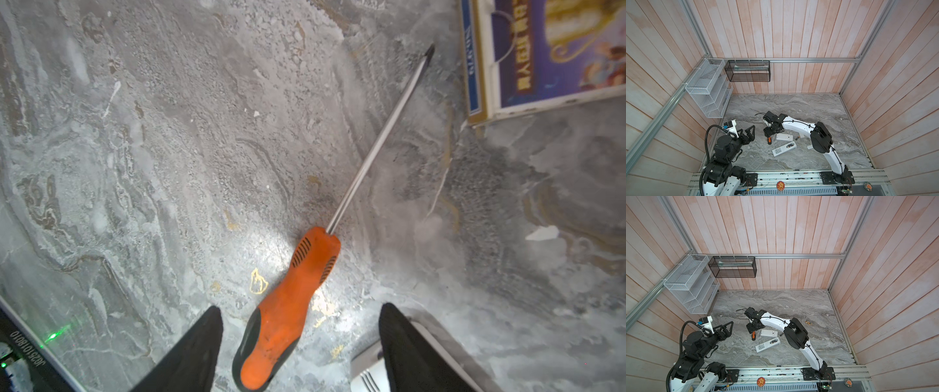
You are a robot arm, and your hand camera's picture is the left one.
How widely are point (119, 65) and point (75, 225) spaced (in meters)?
0.129

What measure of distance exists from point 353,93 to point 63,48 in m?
0.216

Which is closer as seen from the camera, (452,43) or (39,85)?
(452,43)

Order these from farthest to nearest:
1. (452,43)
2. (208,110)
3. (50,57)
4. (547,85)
(50,57) > (208,110) > (452,43) > (547,85)

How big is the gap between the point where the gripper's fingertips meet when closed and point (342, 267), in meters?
0.047

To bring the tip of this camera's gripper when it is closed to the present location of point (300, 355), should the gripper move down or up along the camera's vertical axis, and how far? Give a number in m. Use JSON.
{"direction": "down", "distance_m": 0.051}

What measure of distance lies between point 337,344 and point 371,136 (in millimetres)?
122

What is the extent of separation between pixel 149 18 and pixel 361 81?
0.467 feet

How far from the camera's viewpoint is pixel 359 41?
0.114 m

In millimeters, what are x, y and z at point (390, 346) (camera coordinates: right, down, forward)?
(33, 51, 78)

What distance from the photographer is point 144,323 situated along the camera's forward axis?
0.583ft

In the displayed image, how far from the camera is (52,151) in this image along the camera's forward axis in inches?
7.03

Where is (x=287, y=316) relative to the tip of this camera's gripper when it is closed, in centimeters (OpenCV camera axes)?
(-0.5, 1.2, 2.4)

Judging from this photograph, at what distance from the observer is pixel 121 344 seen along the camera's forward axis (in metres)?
0.188

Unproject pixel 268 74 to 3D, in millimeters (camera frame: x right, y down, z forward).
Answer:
(-17, -65, 128)

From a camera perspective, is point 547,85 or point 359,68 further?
point 359,68

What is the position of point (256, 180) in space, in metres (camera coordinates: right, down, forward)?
(-0.027, -0.007, 0.138)

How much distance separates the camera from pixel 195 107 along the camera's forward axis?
0.142m

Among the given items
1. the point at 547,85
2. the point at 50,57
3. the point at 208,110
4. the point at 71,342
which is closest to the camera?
the point at 547,85

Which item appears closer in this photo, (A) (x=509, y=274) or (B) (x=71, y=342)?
(A) (x=509, y=274)

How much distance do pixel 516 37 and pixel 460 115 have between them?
31 millimetres

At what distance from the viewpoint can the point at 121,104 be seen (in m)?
0.156

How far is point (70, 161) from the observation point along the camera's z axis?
175 mm

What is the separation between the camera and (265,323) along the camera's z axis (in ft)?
0.391

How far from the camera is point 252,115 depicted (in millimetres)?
133

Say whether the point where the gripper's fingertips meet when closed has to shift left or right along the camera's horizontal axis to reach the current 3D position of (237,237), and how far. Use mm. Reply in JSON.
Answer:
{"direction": "left", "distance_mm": 40}

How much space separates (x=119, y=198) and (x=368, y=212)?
18.1cm
